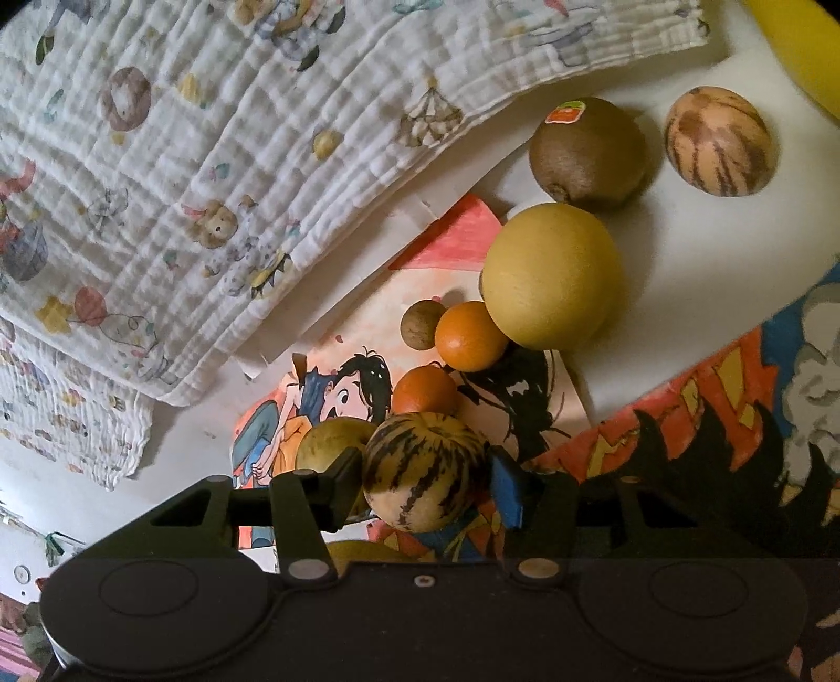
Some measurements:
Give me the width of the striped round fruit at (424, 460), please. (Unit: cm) 3.9 centimetres
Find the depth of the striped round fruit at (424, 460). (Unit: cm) 12.6 centimetres
